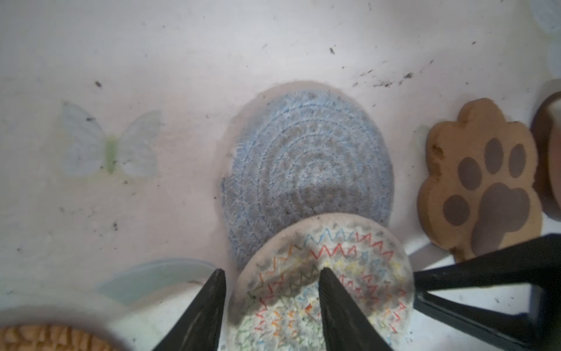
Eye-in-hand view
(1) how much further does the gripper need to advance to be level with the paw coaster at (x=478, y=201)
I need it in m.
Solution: 0.053m
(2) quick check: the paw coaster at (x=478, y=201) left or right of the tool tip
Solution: right
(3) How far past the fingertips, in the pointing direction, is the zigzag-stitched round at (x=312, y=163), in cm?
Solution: 3.9cm
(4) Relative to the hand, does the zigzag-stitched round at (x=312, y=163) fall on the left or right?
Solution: right
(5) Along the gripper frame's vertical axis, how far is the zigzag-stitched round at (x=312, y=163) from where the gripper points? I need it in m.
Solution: up: 0.040m
